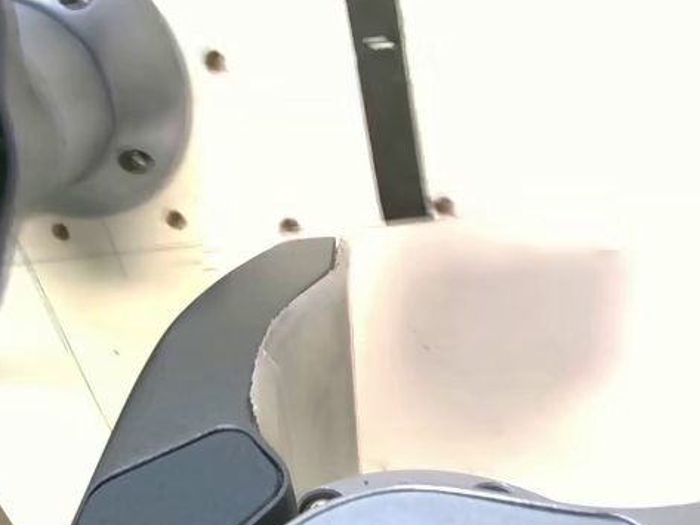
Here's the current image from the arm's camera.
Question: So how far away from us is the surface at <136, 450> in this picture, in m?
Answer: 0.071 m

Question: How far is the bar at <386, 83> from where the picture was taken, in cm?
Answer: 21.8 cm

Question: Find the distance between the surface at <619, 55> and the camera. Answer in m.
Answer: 0.203 m

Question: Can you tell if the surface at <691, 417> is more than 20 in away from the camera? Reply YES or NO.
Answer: NO

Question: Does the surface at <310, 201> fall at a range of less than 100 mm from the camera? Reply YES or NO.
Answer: NO

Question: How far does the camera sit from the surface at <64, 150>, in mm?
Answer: 193 mm

